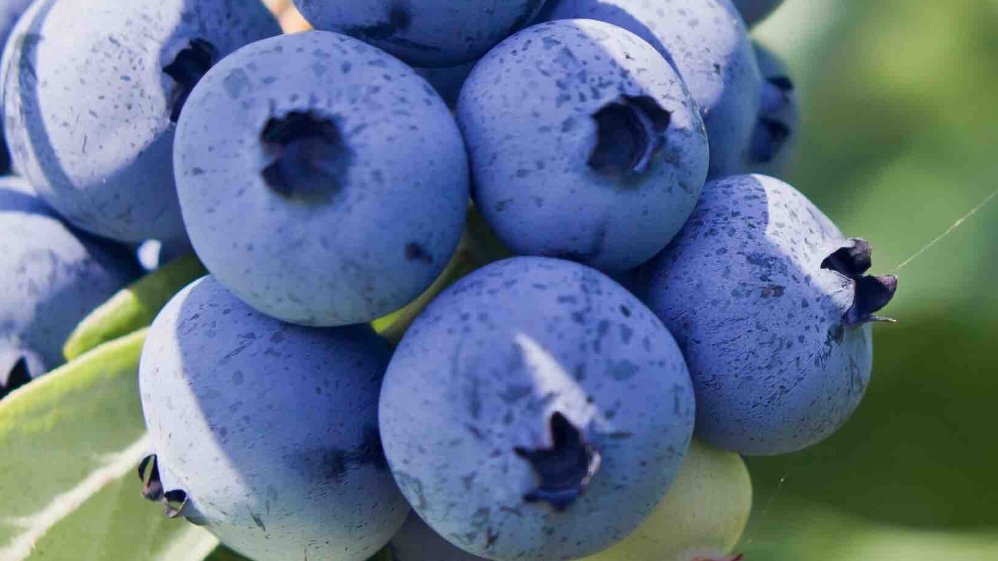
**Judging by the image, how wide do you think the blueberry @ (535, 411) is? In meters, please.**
0.015 m

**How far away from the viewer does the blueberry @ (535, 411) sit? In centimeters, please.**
12.0 cm

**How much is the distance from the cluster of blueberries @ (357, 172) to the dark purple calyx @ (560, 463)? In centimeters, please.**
1.8 cm

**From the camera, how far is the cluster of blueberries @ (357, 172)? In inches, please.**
4.8 in

